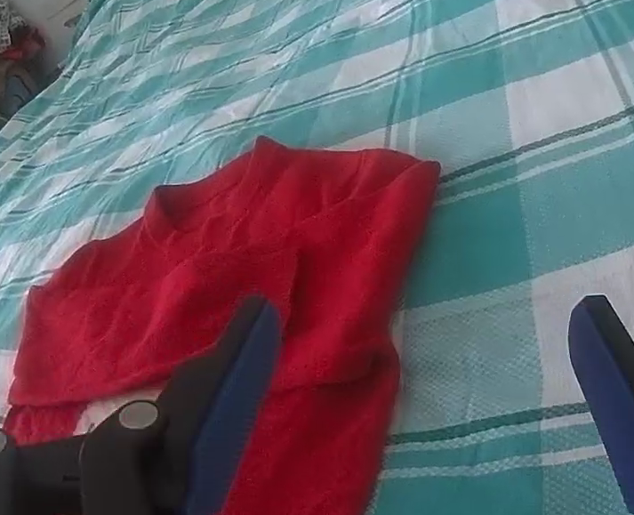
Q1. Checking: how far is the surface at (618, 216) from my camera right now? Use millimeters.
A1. ~245 millimeters

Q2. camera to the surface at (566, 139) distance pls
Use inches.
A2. ~11.7 inches

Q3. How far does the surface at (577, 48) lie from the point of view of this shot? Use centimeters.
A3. ~34.6 centimeters

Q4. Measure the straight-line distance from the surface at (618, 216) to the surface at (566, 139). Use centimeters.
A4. ~7.3 centimeters

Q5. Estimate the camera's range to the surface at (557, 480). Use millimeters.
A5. ~191 millimeters

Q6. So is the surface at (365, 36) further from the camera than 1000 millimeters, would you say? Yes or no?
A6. No

